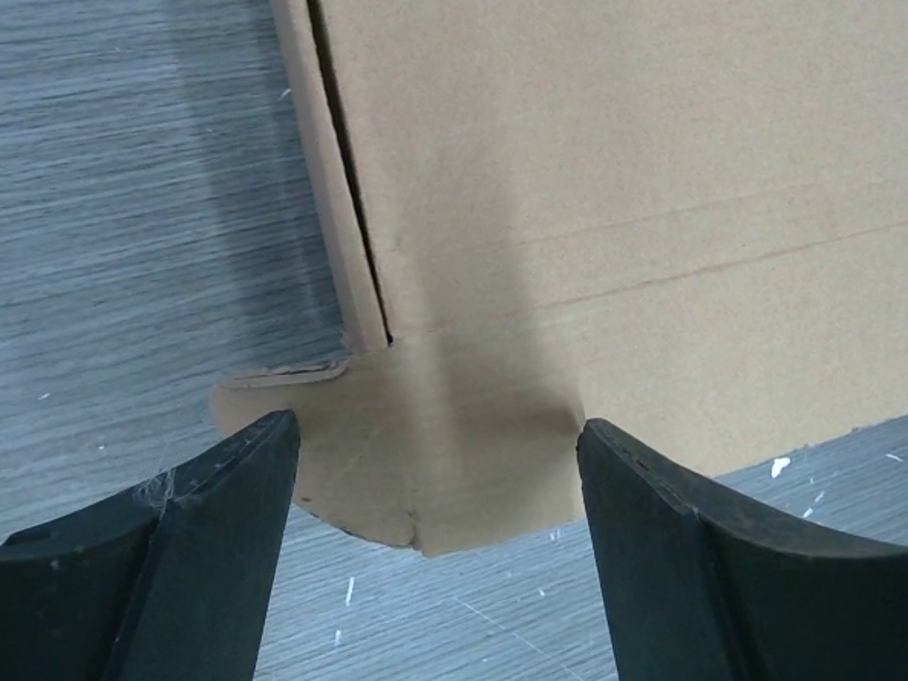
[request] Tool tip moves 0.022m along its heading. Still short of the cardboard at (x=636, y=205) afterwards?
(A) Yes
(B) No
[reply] A
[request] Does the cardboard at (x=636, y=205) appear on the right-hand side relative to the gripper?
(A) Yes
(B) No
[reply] A
